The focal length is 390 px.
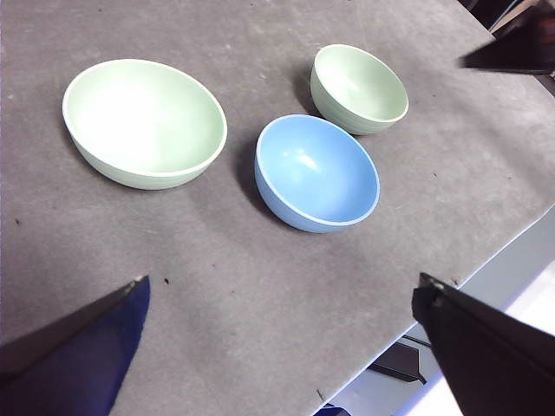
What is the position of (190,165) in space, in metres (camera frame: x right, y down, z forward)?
(-0.090, -0.041, 0.379)

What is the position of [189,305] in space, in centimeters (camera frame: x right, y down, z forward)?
(-7.9, 8.1, 33.1)

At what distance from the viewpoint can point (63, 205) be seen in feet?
1.10

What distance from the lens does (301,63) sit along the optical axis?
0.57m

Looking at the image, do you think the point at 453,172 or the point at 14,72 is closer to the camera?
the point at 14,72

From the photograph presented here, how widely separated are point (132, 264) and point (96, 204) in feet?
0.21

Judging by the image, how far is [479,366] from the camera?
86mm

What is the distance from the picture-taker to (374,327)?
0.39m

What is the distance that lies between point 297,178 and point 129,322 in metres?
0.35

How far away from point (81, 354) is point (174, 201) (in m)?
0.31

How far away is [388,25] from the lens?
2.418ft

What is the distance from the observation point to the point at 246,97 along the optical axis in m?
0.49

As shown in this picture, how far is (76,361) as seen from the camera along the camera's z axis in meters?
0.08

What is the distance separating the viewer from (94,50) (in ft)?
1.44

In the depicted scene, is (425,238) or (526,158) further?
(526,158)

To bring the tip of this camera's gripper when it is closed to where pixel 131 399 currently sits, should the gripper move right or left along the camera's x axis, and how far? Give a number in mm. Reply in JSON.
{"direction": "left", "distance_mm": 20}

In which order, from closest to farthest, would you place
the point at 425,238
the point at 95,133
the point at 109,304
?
the point at 109,304, the point at 95,133, the point at 425,238

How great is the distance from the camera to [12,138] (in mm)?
349

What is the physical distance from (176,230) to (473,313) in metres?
0.31

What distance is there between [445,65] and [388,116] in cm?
30.8

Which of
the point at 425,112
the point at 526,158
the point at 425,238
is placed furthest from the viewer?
the point at 526,158

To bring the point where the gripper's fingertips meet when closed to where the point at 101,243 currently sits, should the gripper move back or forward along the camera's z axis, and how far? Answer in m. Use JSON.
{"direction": "forward", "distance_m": 0.196}

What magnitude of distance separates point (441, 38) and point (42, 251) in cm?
79.7

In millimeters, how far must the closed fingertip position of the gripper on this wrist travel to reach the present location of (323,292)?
263

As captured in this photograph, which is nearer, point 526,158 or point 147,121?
point 147,121

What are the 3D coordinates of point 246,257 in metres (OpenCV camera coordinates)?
(-0.036, 0.047, 0.375)

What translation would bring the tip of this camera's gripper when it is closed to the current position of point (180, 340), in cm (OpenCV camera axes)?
(-8.2, 7.8, 18.1)
